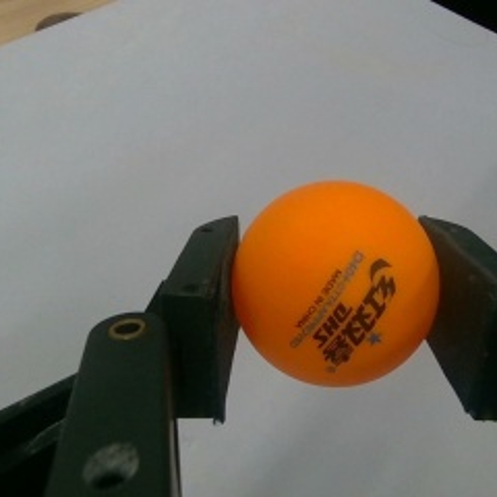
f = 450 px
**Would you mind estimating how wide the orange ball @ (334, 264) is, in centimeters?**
4.0 centimeters

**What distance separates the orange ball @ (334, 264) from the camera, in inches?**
3.2 inches

